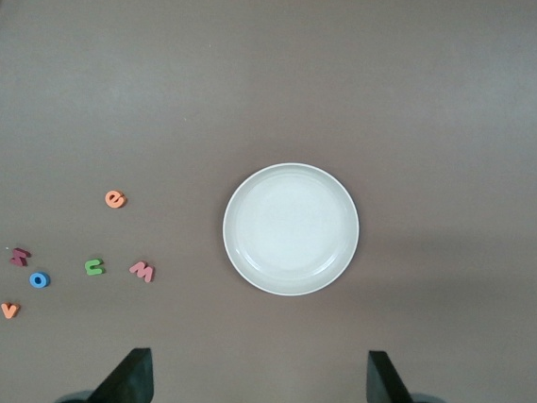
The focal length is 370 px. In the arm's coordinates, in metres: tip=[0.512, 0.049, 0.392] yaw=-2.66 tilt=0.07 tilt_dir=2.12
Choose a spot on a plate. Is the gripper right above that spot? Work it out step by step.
Plate: pixel (290, 228)
Where the gripper would land: (276, 218)
Gap right in the picture ≈ 0.021 m
Gap up in the picture ≈ -0.018 m
Picture right, in the arm's axes = (cos(yaw), sin(yaw)) = (cos(-2.66), sin(-2.66)) = (-0.886, -0.463)
Picture up, in the arm's axes = (-sin(yaw), cos(yaw)) = (0.463, -0.886)
Move = gap right · picture right + gap up · picture up = 0.021 · (-0.886, -0.463) + (-0.018) · (0.463, -0.886) = (-0.027, 0.006) m
New position = tip + move = (0.512, 0.049) + (-0.027, 0.006) = (0.485, 0.055) m
Distance to move = √((-0.027)² + 0.006²) = 0.028 m
Lined up (within 0.02 m)? 0.028 ≥ 0.02, so no
